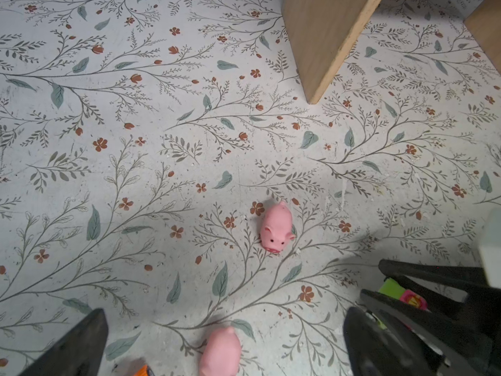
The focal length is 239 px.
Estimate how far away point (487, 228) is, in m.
0.122
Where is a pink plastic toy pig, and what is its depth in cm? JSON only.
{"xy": [220, 361], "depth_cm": 19.2}
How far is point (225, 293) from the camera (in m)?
0.235
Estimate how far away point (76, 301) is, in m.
0.218
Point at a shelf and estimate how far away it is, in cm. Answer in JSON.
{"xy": [326, 28], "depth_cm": 29.2}
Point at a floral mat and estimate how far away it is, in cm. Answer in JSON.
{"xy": [69, 138], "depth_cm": 28.1}
